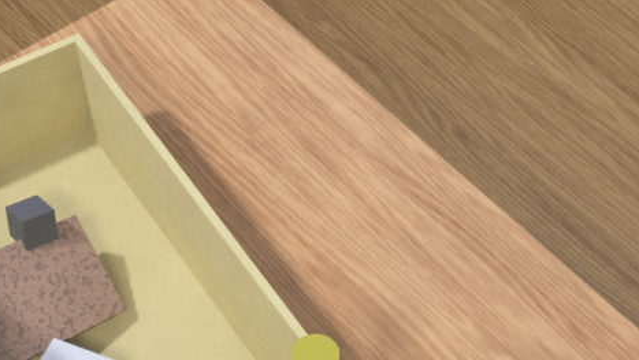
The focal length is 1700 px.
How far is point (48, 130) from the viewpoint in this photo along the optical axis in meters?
1.540

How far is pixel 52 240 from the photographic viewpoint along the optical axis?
140.3cm

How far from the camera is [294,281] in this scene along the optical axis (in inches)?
57.77

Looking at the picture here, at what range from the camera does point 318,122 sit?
5.199ft

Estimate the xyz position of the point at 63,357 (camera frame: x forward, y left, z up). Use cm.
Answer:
(134.8, 20.2, -14.1)

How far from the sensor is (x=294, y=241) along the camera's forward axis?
149.5 cm

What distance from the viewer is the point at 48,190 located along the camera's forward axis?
1.525 m

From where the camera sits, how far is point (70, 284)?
140.3 cm

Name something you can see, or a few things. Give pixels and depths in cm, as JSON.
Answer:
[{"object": "cube", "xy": [32, 222], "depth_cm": 138.3}, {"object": "box", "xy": [25, 300], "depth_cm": 137.7}]

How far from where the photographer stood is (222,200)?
1.524m
